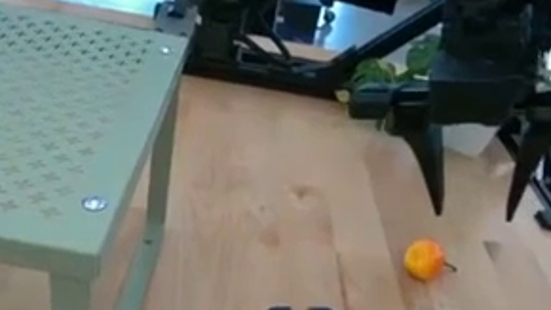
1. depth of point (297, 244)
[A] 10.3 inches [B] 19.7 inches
[B] 19.7 inches
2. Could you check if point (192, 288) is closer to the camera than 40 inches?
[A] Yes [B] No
[A] Yes
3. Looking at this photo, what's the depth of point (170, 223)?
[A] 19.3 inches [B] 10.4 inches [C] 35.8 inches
[A] 19.3 inches
